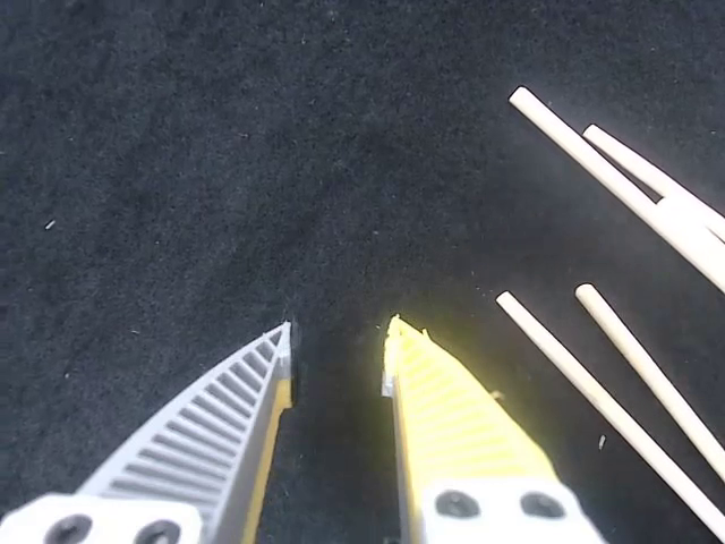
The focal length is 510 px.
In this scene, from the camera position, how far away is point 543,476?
81mm

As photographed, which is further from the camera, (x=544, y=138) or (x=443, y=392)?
(x=544, y=138)

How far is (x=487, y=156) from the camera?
0.537 feet

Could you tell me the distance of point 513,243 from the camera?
161mm

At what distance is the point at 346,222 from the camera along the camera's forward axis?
0.517 ft

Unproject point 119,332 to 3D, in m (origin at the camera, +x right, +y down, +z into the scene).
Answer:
(-0.066, 0.019, 0.148)

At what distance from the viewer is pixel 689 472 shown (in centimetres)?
15.5

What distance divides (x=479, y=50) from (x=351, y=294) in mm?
91

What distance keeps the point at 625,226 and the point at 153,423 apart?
0.147 metres

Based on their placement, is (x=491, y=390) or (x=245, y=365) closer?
(x=245, y=365)

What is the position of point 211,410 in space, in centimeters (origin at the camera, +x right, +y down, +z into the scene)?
(-2.6, 2.7, 9.7)

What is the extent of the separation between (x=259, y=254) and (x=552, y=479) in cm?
10.1

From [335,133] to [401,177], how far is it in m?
0.025

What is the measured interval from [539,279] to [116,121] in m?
0.138

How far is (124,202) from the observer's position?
154 mm

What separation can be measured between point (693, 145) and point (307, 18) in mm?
132

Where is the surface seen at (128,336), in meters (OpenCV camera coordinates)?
(-0.063, 0.020, 0.148)

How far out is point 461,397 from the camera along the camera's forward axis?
102 millimetres

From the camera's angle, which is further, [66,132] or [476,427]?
[66,132]

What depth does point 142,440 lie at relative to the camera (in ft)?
0.289

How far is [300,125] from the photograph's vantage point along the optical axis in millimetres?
161
